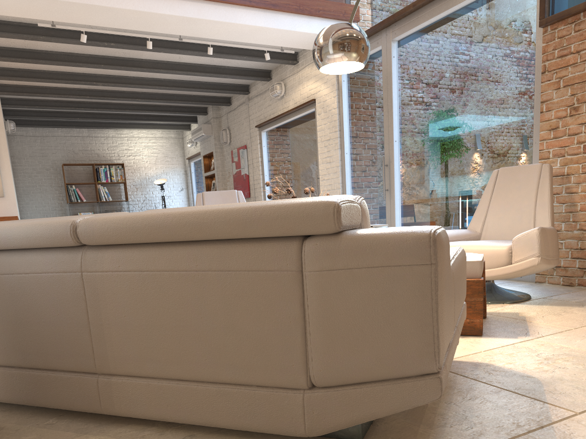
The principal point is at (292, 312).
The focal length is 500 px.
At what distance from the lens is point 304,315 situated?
1412 mm

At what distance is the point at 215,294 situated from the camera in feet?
4.90

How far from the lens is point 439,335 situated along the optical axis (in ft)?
4.21

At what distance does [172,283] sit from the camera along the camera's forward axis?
60.8 inches

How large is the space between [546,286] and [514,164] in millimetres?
1165

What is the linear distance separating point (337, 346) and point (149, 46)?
19.0 feet

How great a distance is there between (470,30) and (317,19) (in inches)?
83.1

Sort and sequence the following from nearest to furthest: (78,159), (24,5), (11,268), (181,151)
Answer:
(11,268), (24,5), (78,159), (181,151)

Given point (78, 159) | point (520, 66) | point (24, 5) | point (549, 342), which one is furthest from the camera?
point (78, 159)

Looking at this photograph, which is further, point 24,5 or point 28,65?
point 28,65

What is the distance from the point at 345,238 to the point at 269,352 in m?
0.41

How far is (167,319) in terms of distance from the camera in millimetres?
1579

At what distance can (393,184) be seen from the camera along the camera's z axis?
5861mm

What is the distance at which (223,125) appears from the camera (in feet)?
33.2

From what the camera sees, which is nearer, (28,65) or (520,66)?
(520,66)

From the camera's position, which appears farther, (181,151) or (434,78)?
(181,151)

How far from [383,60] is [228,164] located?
5057mm

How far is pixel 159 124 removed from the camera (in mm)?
11630

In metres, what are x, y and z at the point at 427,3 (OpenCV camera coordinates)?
(1.35, -3.10, 4.99)

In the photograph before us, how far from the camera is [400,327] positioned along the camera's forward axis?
129 centimetres

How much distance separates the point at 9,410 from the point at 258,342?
1.21 metres

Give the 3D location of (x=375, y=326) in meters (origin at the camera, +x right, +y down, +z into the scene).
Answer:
(0.22, 0.04, 1.32)

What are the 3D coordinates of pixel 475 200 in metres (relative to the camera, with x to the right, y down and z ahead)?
(1.80, -1.11, 4.92)
